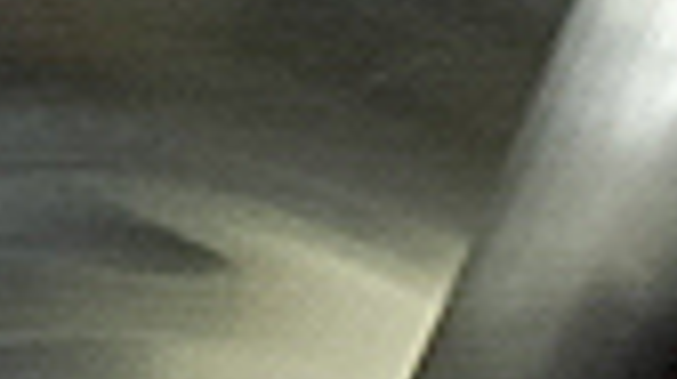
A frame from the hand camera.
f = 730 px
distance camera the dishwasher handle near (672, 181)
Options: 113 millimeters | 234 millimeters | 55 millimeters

113 millimeters

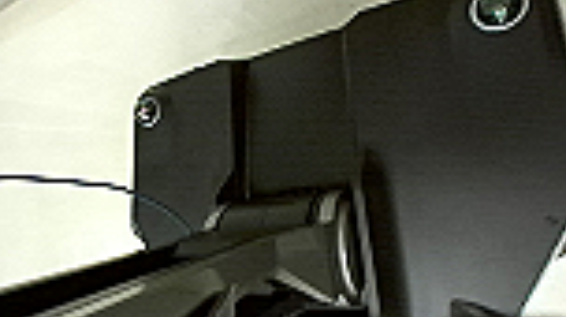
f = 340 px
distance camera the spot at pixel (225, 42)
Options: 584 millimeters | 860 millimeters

860 millimeters

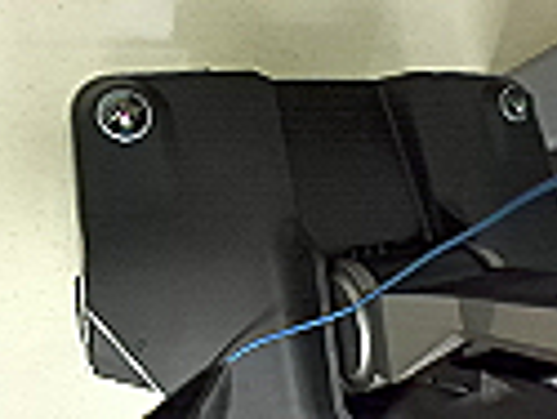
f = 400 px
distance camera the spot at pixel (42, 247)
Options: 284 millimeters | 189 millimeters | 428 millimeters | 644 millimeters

644 millimeters

